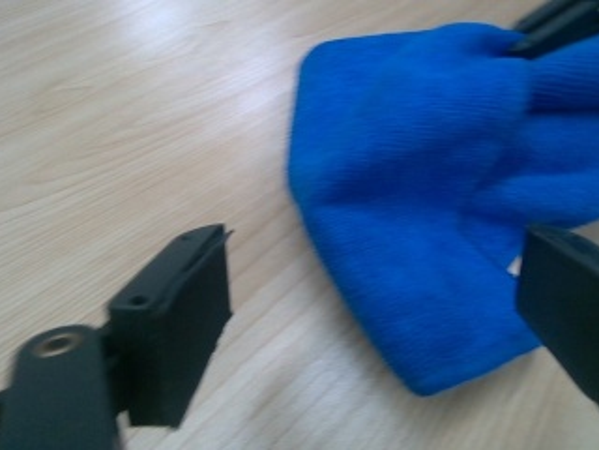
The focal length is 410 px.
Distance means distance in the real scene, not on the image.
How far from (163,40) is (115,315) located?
9.89 inches

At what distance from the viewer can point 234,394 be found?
13.4 cm

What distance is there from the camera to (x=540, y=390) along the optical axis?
12.5 centimetres

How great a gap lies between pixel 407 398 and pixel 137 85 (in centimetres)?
21.9

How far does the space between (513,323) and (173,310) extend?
107mm

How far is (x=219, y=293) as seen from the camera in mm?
92

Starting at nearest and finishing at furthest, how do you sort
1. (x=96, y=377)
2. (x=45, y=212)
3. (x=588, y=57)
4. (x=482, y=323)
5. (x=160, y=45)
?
(x=96, y=377) < (x=482, y=323) < (x=588, y=57) < (x=45, y=212) < (x=160, y=45)

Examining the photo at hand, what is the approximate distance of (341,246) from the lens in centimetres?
14.3

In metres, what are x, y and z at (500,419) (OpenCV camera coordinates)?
(0.063, 0.061, 0.121)

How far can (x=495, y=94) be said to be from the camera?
0.144 metres

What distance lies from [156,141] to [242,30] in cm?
10.9

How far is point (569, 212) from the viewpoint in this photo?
146 mm

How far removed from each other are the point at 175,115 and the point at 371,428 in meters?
0.180

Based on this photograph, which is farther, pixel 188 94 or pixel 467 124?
pixel 188 94

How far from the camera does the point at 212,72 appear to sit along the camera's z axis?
245 mm

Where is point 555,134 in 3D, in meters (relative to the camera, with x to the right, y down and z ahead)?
(0.105, -0.037, 0.158)

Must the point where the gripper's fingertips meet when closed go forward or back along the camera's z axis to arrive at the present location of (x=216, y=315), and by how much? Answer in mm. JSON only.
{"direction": "back", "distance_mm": 23}

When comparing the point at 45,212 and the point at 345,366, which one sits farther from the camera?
the point at 45,212

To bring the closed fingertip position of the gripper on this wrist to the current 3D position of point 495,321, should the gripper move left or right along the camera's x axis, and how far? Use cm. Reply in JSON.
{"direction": "right", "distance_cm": 4.4}

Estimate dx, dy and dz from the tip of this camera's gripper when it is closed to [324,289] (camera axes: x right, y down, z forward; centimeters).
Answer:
(-0.8, 1.7, 4.1)

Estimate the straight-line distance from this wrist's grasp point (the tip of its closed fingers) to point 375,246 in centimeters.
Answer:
3.2

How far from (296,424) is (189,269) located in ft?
0.243

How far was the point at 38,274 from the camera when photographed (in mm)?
170

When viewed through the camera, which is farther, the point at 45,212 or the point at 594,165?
the point at 45,212

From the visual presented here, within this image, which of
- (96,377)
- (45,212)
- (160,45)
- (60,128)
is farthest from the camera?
(160,45)

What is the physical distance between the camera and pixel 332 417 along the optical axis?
0.127m

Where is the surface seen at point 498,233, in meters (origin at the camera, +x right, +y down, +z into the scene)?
(0.079, 0.003, 0.155)
